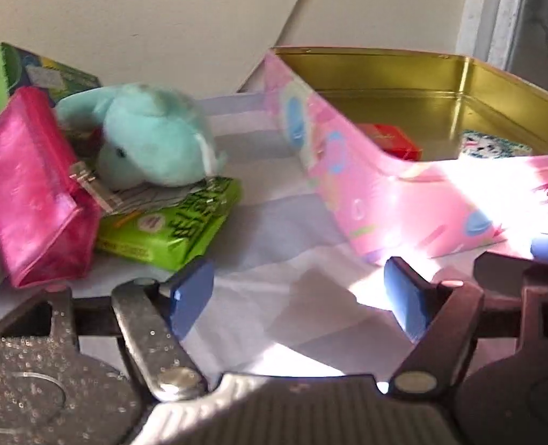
<question>Let me know the depth of the pink zip pouch at pixel (33, 189). No need to be exact. Spell it out.</question>
<answer>Seventeen centimetres.</answer>
<question>How far from the camera would you say the teal plush at pixel (156, 136) is? No need to be exact. Spell it out.</question>
<answer>Twenty centimetres.</answer>
<question>How much deeper does the patterned packet at pixel (492, 144) sit in the image than the green packet at pixel (172, 225)? No need to be exact. Spell it out.</question>
<answer>Eleven centimetres.</answer>
